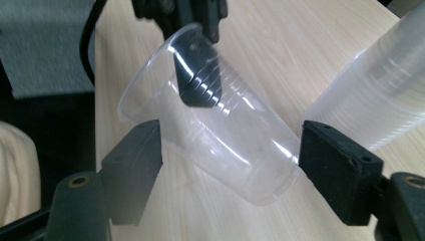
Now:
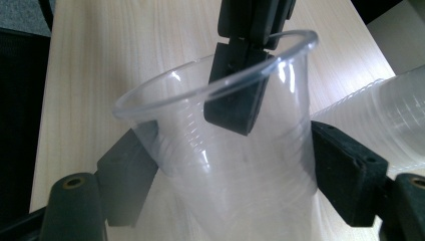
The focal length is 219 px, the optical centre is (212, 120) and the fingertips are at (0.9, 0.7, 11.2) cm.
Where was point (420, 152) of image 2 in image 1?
[418, 105]
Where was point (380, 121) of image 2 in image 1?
[369, 85]
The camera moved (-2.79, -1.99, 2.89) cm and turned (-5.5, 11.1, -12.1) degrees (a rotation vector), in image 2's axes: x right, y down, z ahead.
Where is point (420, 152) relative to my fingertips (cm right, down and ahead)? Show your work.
In image 1: (418, 105)
Lens distortion: small
With the camera's turn undone = (418, 105) rotated by (5.5, -11.1, 12.1) degrees = (351, 121)
Parallax in x = 351 - 420 = -69 px
Pixels from centre = 351 - 212 = 139 px
Depth = (focal length * move right - pixels from centre * move ahead) / parallax = (219 * (-2.79) - 139 * 2.89) / (-69) = (-611.01 - 401.71) / (-69) = -1012.72 / (-69) = 14.7 cm
Right of the camera = (x - centre x) * depth / focal length = (420 - 212) * 14.7 / 219 = 14.0 cm
Down from the camera = (y - centre y) * depth / focal length = (152 - 120) * 14.7 / 219 = 2.1 cm
From the fingertips = (right, down, depth) - fingertips = (14.0, 2.1, 14.7) - (0.9, 0.7, 11.2) = (13.1, 1.4, 3.5) cm
Would the fingertips close on that exact spot? no
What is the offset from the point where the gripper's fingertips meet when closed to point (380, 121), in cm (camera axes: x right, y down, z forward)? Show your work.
In image 1: (369, 85)
Lens distortion: small
With the camera's turn undone = (369, 85) rotated by (5.5, -11.1, 12.1) degrees = (319, 95)
Parallax in x = 319 - 380 = -61 px
Pixels from centre = 319 - 212 = 107 px
Depth = (focal length * move right - pixels from centre * move ahead) / parallax = (219 * (-2.79) - 107 * 2.89) / (-61) = (-611.01 - 309.23) / (-61) = -920.24 / (-61) = 15.1 cm
Right of the camera ~ 11.8 cm
Down from the camera ~ 0.1 cm
From the fingertips = (right, down, depth) - fingertips = (11.8, 0.1, 15.1) - (0.9, 0.7, 11.2) = (10.9, -0.6, 3.9) cm
Would the fingertips close on that exact spot? no
